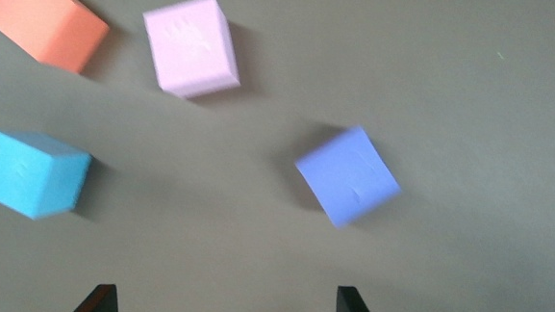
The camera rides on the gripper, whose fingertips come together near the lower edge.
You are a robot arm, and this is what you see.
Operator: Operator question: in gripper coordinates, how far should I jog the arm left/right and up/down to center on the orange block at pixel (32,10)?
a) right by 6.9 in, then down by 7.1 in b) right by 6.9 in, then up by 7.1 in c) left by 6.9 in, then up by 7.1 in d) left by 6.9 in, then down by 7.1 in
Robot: c
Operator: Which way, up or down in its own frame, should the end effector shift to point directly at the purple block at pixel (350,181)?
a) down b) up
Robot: b
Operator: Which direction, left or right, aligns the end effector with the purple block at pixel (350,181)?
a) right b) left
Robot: a
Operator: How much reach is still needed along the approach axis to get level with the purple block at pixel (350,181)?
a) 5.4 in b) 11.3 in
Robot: a
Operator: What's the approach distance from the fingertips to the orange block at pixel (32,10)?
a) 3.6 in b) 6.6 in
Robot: b
